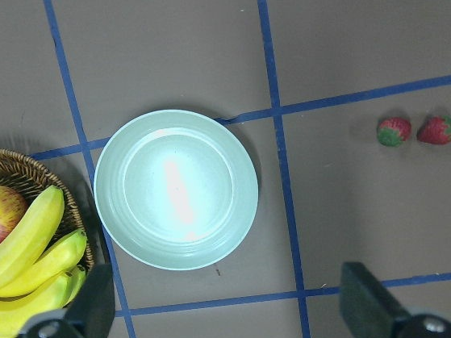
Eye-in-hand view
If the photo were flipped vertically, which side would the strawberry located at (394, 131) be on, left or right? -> Right
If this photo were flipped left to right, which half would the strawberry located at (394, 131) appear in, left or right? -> Left
